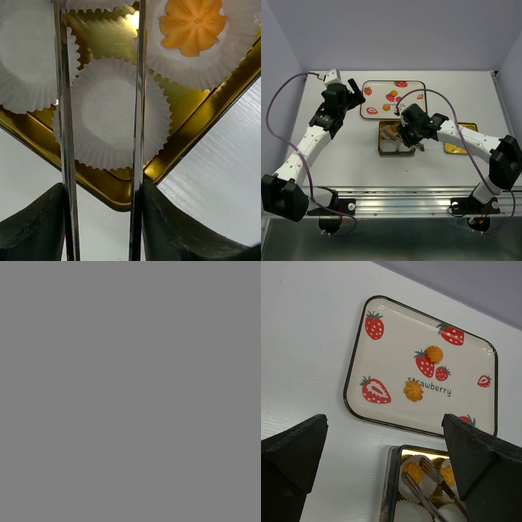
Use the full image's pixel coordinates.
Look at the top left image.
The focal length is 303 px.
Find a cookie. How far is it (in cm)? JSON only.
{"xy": [192, 20], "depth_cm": 19.3}
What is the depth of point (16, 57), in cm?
21.7
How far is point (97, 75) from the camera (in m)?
0.20
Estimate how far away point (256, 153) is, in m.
0.24
